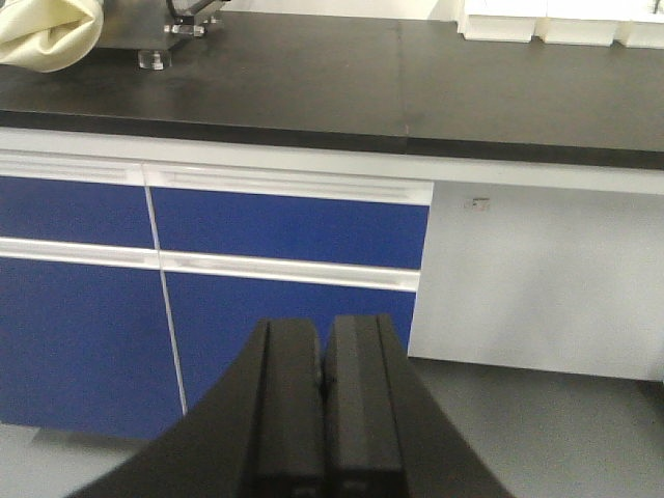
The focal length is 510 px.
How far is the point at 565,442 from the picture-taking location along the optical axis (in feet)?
3.660

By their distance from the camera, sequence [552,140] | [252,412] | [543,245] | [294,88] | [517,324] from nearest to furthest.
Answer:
[252,412]
[552,140]
[294,88]
[543,245]
[517,324]

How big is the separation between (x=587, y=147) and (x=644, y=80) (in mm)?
345

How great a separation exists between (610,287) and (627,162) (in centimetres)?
61.5

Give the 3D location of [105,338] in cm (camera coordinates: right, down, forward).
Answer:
(-36.4, 19.0, 86.5)

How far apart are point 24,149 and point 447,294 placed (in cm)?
87.6

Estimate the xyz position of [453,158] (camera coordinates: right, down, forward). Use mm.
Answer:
(160, -82, 618)

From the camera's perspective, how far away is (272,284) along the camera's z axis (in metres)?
0.772

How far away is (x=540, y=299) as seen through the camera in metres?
1.147

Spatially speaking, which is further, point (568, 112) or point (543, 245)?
point (543, 245)

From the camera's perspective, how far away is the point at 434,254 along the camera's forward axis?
111.6 centimetres

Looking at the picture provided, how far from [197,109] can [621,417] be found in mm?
1150

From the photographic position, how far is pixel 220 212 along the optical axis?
71.6 centimetres

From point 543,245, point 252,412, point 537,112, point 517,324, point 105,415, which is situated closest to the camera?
point 252,412

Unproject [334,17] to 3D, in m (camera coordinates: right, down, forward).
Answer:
(0.031, -0.493, 1.210)

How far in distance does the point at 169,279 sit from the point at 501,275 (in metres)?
0.714

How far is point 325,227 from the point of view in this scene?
71.2cm

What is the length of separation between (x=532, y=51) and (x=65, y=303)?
936 mm

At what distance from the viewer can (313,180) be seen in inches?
26.59

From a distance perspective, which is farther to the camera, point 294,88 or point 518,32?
point 518,32

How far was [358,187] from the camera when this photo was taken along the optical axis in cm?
67.5

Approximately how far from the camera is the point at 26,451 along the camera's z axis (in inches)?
41.95
